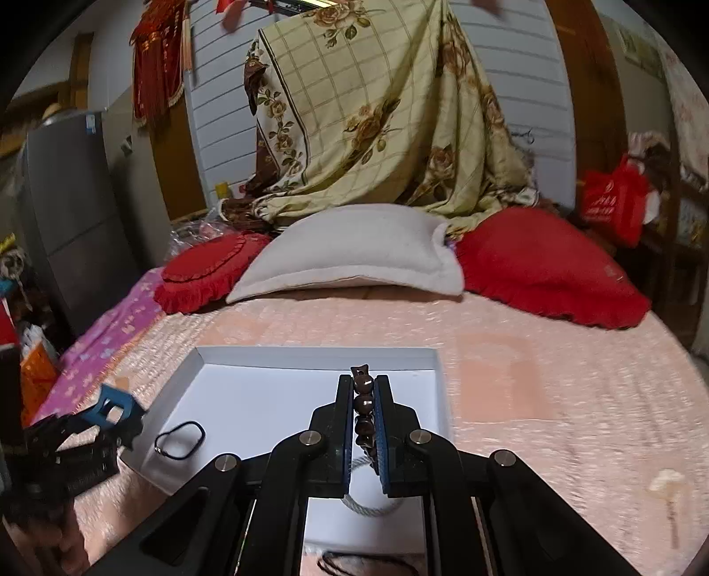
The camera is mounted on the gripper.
If I'm looking through this camera, how far away is the surface at (x=314, y=222)? Round it.
Answer:
approximately 0.51 m
Find which of the surface at (x=251, y=196) and the surface at (x=302, y=357) lies farther from the camera.
Answer:
the surface at (x=251, y=196)
What's the z-distance of the surface at (x=343, y=212) from the camera? Round it.
Answer:
approximately 0.52 m
How far is the surface at (x=321, y=511) away from the surface at (x=154, y=340)? Round it.
Answer:
approximately 0.48 m
Give the depth of the surface at (x=321, y=511) relative to the camera. Round it.
Answer:
approximately 0.18 m
What is the distance between the camera and the surface at (x=154, y=340)? Round it.
Answer:
approximately 0.45 m
Distance, the surface at (x=251, y=196) to the surface at (x=343, y=212)? Round it.
Answer:
approximately 0.70 m
